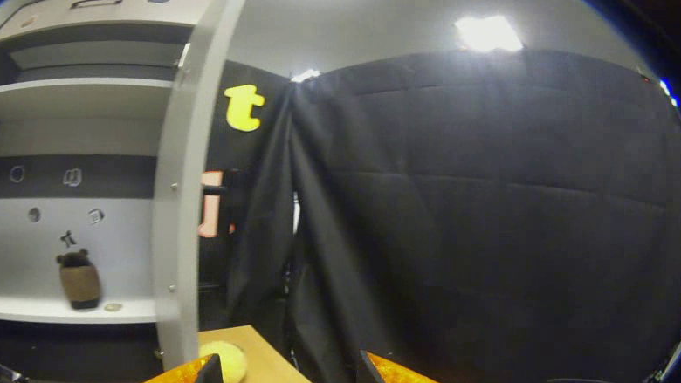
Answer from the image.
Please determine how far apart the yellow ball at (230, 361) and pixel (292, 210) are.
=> 839 millimeters
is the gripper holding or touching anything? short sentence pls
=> The gripper doesn't appear to be holding anything; its fingers are apart with nothing visible between them.
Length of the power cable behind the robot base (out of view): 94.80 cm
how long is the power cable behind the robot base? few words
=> 94.80 cm
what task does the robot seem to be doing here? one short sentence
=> It seems to be going for or handling the round yellow object by the open cabinet, though one frame doesn't make the task certain.
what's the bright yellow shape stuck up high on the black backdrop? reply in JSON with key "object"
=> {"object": "letter t"}
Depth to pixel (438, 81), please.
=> 919 millimeters
